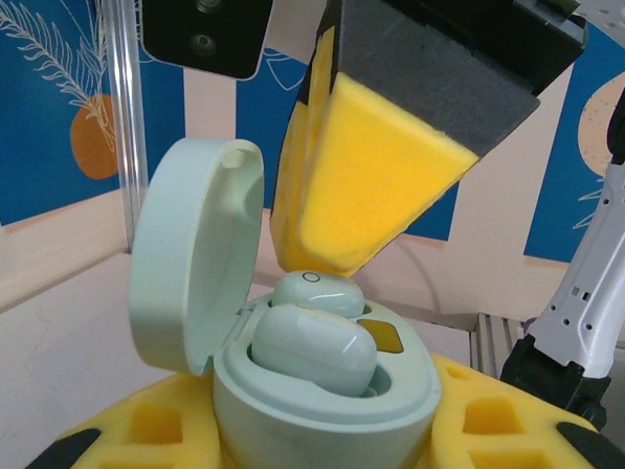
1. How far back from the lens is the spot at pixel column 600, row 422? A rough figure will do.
0.36 m
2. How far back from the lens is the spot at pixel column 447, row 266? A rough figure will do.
0.73 m
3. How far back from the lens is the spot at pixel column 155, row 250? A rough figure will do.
0.06 m
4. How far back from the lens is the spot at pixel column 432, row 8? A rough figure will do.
0.11 m
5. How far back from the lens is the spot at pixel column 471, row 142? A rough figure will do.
0.08 m
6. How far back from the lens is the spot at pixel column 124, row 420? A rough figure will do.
0.07 m
